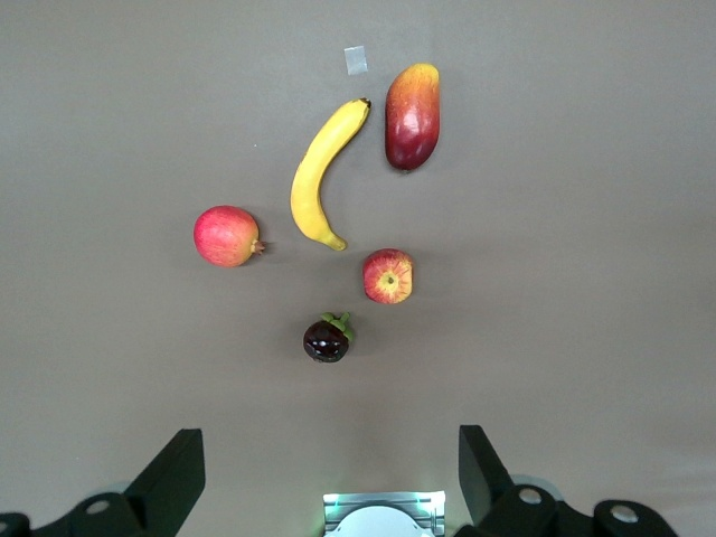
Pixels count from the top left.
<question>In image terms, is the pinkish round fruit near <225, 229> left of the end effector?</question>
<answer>Yes</answer>
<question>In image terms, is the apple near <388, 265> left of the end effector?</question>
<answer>No</answer>
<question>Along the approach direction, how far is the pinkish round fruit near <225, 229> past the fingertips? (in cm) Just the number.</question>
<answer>36</answer>
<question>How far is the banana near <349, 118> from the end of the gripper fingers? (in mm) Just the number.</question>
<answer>421</answer>
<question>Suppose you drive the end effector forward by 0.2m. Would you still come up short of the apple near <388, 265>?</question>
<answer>Yes</answer>
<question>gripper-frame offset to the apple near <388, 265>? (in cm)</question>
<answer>right 4, up 4 and forward 37</answer>
